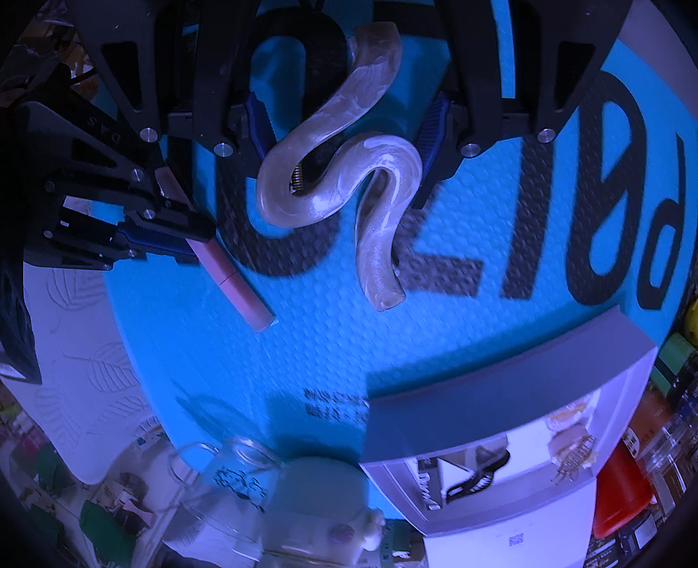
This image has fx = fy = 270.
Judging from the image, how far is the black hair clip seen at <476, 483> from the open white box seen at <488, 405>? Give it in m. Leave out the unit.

0.164

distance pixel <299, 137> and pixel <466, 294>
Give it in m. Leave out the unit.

0.124

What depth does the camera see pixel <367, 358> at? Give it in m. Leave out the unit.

0.174

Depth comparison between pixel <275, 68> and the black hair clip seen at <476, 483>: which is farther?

black hair clip seen at <476, 483>

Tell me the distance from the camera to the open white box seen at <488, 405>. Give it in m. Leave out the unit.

0.135

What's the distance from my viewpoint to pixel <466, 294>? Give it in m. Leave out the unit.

0.149

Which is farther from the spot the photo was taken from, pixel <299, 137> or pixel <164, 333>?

pixel <164, 333>

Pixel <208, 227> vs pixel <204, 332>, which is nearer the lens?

pixel <208, 227>

